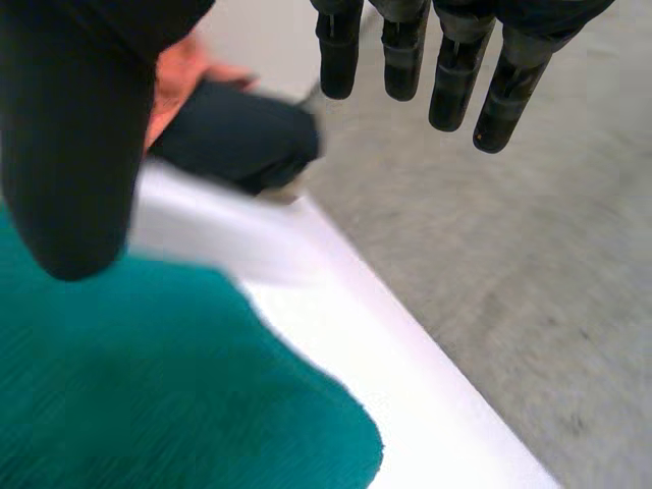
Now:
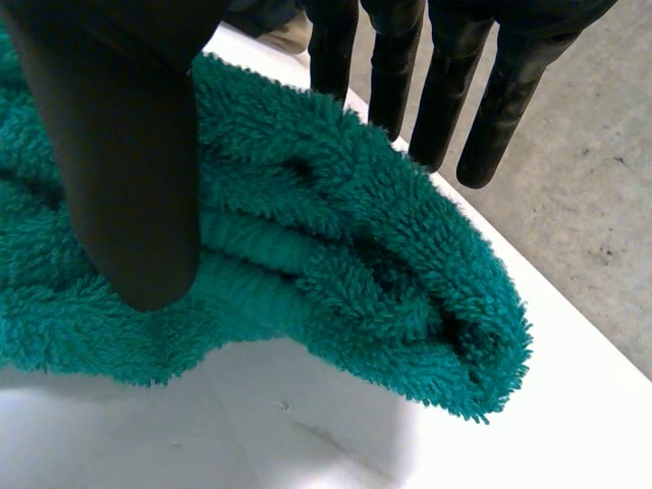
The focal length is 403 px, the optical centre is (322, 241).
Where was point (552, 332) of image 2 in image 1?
out of view
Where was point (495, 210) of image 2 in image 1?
[471, 365]
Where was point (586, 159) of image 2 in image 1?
[553, 329]
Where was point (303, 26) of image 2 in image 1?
[297, 185]
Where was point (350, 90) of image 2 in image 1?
[334, 227]
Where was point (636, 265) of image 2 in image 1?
[605, 439]
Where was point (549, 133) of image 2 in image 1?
[520, 299]
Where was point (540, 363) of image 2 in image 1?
out of view
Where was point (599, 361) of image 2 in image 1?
out of view
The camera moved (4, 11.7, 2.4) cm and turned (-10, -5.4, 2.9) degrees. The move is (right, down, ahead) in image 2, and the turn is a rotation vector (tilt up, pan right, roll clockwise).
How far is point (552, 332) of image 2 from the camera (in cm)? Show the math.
Match in image 1: out of view, so can't triangulate
Depth ~ 37.7 cm
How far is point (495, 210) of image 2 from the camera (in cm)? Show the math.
Match in image 1: (471, 365)
Lens distortion: small
Corrected for the turn = (471, 365) rotated by (10, 5.4, -2.9) degrees = (514, 286)
Shift in y = 286 - 210 = 76 px
Pixels from centre = 286 - 241 = 45 px
Depth = (focal length * move down - pixels from centre * move ahead) / shift = (403 * 11.7 - 45 * 2.4) / 76 = (4715.1 - 108) / 76 = 4607.1 / 76 = 60.6 cm
